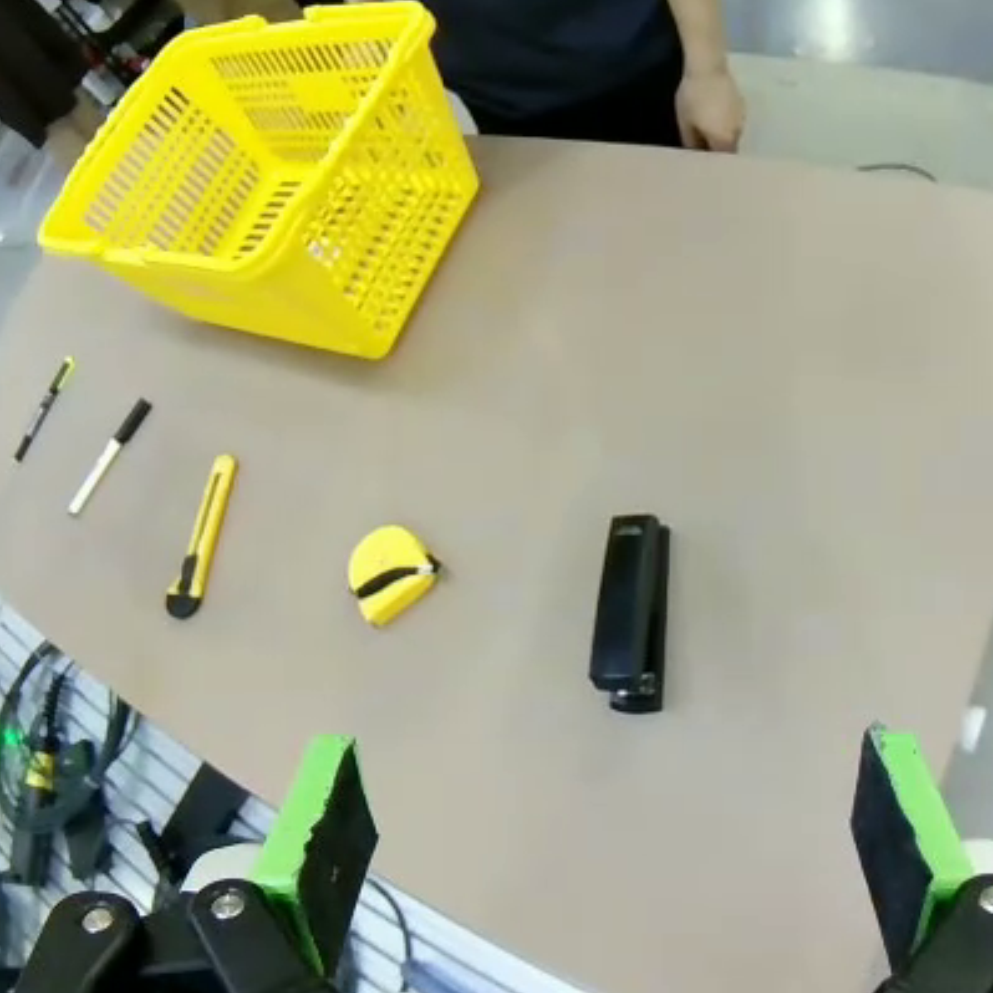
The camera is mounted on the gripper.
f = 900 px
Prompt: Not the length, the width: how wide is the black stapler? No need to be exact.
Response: 4cm

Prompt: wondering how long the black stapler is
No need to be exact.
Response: 12cm

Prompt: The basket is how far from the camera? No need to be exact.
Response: 84cm

